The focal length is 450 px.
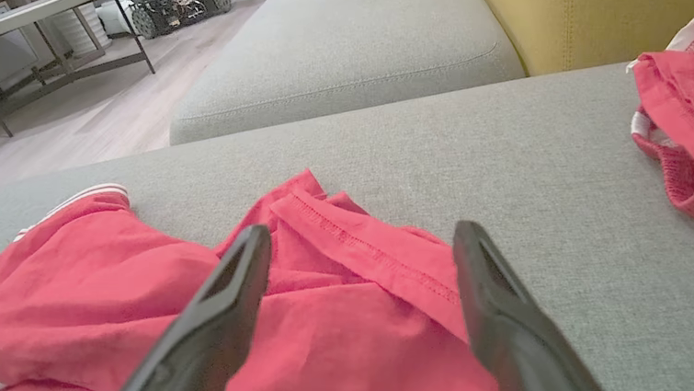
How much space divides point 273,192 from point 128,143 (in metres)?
1.513

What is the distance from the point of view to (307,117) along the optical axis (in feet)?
2.221

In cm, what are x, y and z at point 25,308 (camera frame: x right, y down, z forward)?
(-18.2, 6.4, 25.3)

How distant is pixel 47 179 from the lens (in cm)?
54.9

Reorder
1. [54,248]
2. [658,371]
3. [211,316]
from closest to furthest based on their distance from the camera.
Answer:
[211,316]
[658,371]
[54,248]

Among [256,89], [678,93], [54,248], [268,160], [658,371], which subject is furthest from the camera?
[256,89]

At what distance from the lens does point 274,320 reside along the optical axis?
0.695ft

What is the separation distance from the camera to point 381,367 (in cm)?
19.5

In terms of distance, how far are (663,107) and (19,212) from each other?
0.585m

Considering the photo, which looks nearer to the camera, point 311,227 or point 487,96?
point 311,227

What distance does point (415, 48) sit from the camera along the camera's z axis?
25.98 inches

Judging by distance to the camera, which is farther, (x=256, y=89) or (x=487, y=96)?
(x=256, y=89)

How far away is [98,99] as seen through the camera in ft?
7.280

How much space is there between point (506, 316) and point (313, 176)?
0.862 ft

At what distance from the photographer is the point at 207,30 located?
9.587 feet

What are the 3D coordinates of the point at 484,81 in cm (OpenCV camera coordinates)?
(19.4, -16.0, 63.4)

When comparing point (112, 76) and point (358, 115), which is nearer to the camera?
point (358, 115)

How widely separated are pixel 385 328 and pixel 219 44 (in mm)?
2619

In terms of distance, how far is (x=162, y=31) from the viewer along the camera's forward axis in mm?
3188

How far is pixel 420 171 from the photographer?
33.4 cm

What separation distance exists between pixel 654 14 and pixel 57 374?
64.8cm

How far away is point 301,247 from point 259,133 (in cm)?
26.3

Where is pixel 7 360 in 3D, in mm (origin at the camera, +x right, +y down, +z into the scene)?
(-180, 87, 236)
